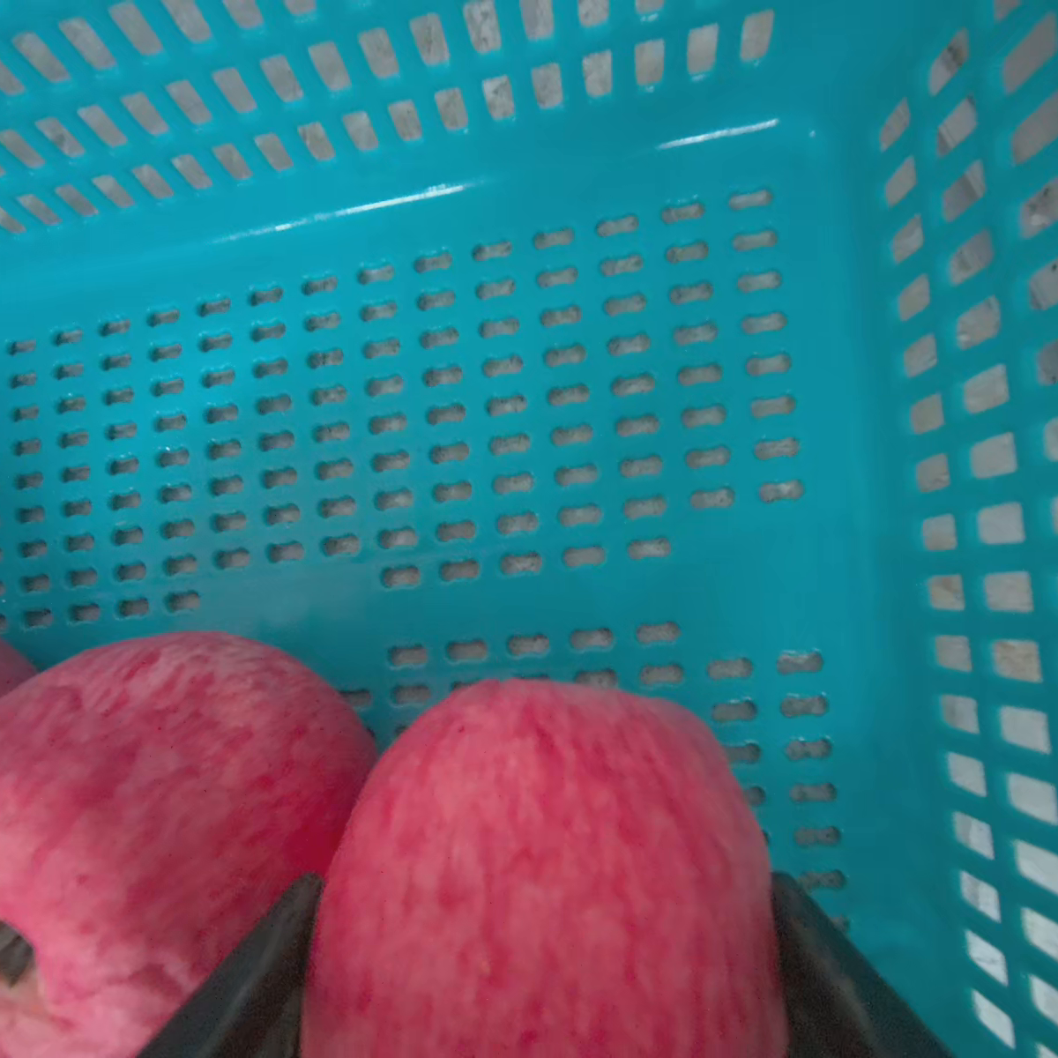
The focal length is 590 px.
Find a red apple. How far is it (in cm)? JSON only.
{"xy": [542, 916], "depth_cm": 6.7}
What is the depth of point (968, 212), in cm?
10.3
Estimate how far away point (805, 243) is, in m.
0.138
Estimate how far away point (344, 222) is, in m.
0.155
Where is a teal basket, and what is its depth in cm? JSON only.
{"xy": [819, 368], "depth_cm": 13.7}
